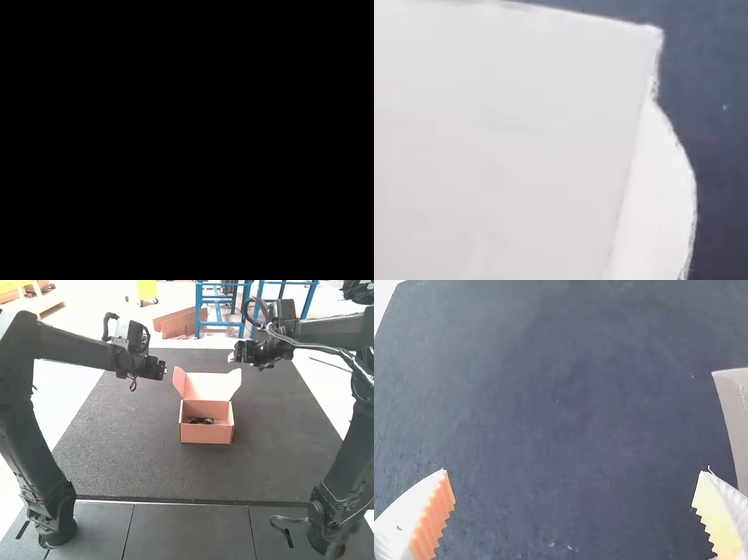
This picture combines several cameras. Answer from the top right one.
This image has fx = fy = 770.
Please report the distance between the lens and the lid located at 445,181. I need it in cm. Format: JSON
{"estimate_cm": 23.7}
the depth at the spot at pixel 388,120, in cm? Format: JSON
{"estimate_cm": 24.3}
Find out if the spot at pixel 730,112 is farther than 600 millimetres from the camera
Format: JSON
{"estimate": false}
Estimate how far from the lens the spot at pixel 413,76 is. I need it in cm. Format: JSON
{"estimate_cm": 24.0}
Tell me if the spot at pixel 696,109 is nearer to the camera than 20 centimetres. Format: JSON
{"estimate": false}
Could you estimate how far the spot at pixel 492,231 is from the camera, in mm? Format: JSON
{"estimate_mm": 232}
